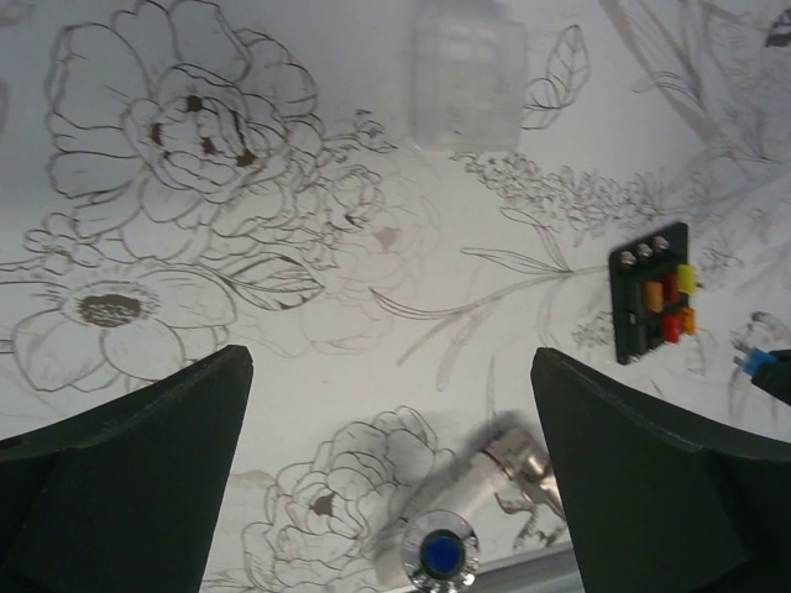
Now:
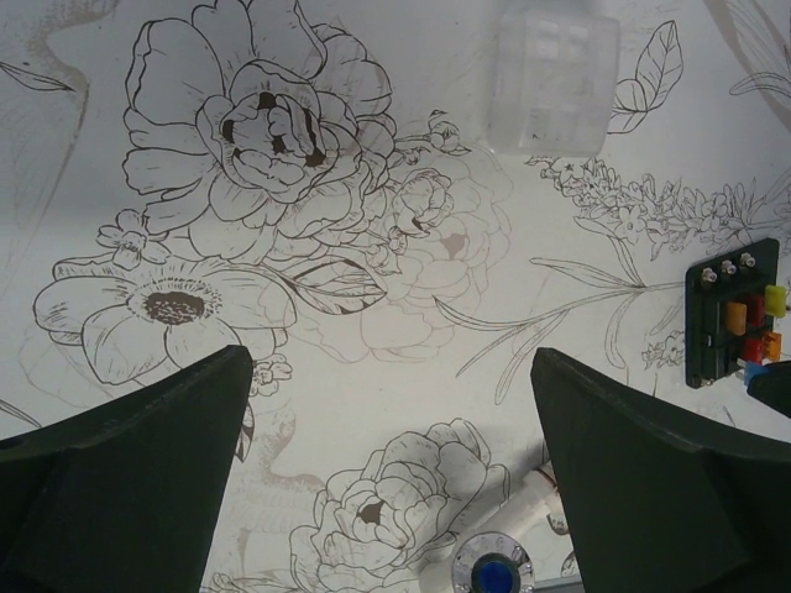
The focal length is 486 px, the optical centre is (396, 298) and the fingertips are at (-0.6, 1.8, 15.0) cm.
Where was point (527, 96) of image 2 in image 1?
[446, 95]
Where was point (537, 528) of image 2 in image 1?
[487, 508]
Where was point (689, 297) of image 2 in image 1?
[613, 279]
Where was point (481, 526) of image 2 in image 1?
[430, 508]
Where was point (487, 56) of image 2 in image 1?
[407, 58]
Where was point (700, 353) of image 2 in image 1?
[626, 332]
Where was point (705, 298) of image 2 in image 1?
[626, 279]
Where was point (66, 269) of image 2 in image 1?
out of view
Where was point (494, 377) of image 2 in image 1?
[435, 364]
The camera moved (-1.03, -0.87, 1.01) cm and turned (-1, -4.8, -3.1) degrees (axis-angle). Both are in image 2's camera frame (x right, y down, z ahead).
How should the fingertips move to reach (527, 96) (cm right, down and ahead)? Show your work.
In image 1: (446, 95)
Lens distortion: small
Without the rotation = (446, 95) rotated by (1, 4.8, 3.1) degrees = (500, 86)
Disparity in x = 500 - 527 = -27 px
Pixels from centre = 500 - 396 = 104 px
Depth = (focal length * move right - pixels from centre * move ahead) / disparity = (486 * (-1.03) - 104 * 1.01) / (-27) = (-500.58 - 105.04) / (-27) = -605.62 / (-27) = 22.4 cm
Right of the camera = (x - centre x) * depth / focal length = (527 - 396) * 22.4 / 486 = 6.0 cm
Down from the camera = (y - centre y) * depth / focal length = (96 - 298) * 22.4 / 486 = -9.3 cm
From the fingertips = (right, down, depth) - fingertips = (6.0, -9.3, 22.4) - (-0.6, 1.8, 15.0) = (6.6, -11.1, 7.4) cm
Between the fingers? no
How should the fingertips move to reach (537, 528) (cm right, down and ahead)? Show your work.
In image 1: (487, 508)
Lens distortion: small
Without the rotation = (487, 508) rotated by (1, 4.8, 3.1) degrees = (518, 508)
Disparity in y = 508 - 528 = -20 px
Pixels from centre = 508 - 298 = 210 px
Depth = (focal length * move down - pixels from centre * move ahead) / disparity = (486 * (-0.87) - 210 * 1.01) / (-20) = (-422.82 - 212.1) / (-20) = -634.92 / (-20) = 31.7 cm
Right of the camera ≈ 9.3 cm
Down from the camera ≈ 15.2 cm
From the fingertips = (right, down, depth) - fingertips = (9.3, 15.2, 31.7) - (-0.6, 1.8, 15.0) = (9.9, 13.4, 16.7) cm
Between the fingers? no
